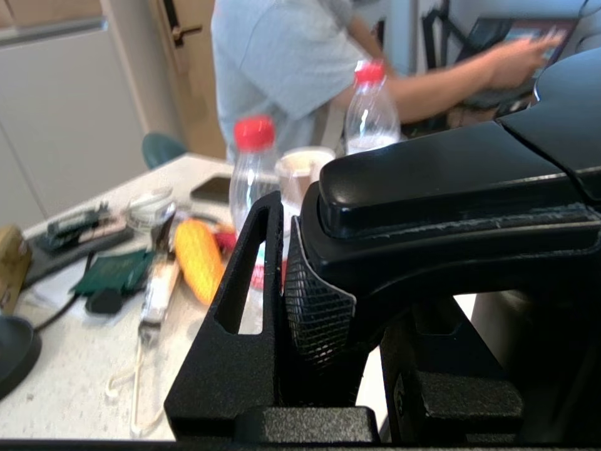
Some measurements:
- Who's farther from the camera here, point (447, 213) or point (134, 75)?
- I think point (134, 75).
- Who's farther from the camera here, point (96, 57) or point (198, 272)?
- I think point (96, 57).
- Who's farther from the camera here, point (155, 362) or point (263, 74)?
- I think point (263, 74).
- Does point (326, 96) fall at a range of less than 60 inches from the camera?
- Yes
